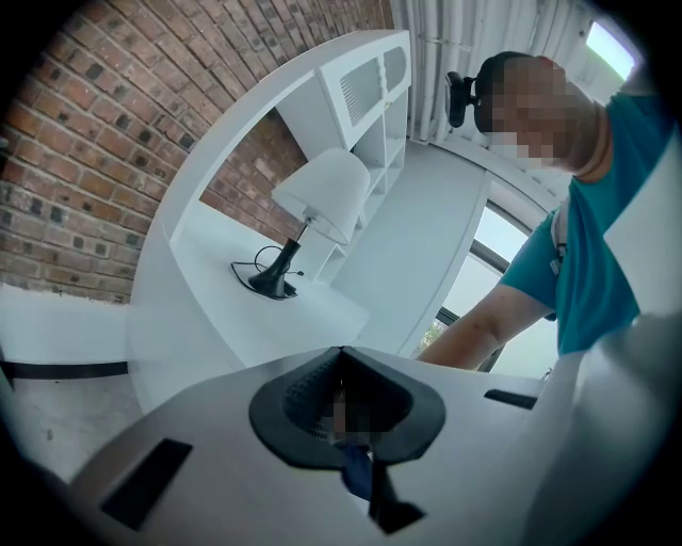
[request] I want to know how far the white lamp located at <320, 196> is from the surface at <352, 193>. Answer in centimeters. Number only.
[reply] 7.4
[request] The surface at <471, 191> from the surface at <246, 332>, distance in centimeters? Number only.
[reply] 206.1
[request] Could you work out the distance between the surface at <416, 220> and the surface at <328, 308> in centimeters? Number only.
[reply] 126.0
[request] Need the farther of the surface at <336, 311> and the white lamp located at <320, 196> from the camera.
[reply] surface at <336, 311>
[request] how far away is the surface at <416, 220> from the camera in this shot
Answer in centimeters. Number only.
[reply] 137.7
